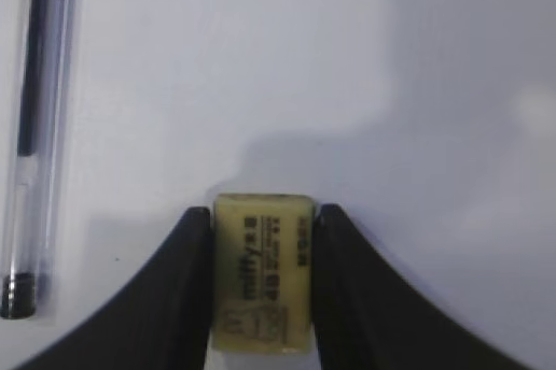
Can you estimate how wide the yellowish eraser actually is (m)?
0.019 m.

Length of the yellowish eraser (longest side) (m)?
0.032 m.

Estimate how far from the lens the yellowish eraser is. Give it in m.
0.107 m.

